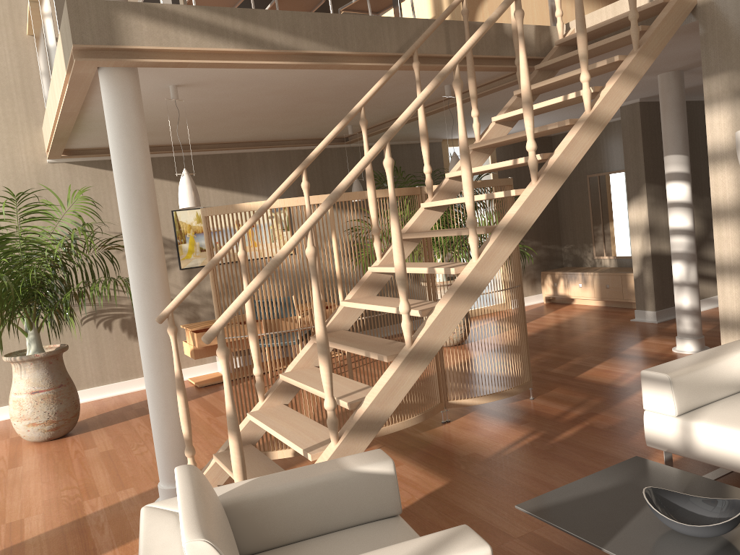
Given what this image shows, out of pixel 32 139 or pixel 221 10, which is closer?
pixel 221 10

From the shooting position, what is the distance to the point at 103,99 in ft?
11.1

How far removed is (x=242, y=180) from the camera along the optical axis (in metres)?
7.13

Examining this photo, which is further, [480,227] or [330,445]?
[480,227]

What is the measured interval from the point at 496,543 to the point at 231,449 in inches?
48.4

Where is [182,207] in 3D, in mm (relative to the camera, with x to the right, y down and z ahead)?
(-1231, -458, 4206)

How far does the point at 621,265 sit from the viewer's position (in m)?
8.59

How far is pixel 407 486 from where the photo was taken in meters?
3.48

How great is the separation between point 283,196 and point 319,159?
2.14ft

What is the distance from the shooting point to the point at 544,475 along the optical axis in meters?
3.43

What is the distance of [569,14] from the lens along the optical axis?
611 cm

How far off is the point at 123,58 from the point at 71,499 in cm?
258

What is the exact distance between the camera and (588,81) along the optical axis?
11.0 ft

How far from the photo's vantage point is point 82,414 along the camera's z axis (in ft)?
19.3

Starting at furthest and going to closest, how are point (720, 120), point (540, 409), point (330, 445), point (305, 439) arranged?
point (540, 409) > point (720, 120) > point (305, 439) > point (330, 445)

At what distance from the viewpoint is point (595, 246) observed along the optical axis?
8.90 meters

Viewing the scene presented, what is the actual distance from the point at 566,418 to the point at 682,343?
197 centimetres

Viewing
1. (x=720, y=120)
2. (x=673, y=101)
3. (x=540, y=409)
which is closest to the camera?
(x=720, y=120)

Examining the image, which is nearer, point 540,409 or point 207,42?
point 207,42

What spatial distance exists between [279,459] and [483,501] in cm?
147

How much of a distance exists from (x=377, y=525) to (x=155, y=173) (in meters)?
5.34

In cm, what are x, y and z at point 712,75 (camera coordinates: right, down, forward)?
(200, -118, 375)

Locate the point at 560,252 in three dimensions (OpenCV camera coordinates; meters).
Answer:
(2.81, -0.37, 9.47)
